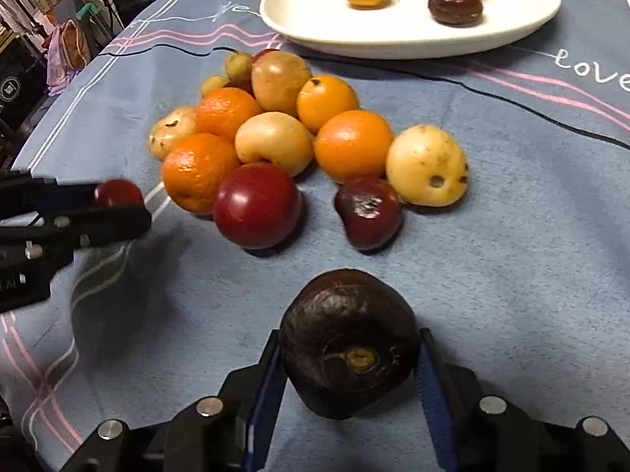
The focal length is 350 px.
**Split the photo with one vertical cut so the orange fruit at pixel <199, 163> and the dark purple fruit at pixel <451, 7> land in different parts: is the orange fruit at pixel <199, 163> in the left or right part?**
left

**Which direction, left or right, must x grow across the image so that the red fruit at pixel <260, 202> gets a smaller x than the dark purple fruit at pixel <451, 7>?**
right

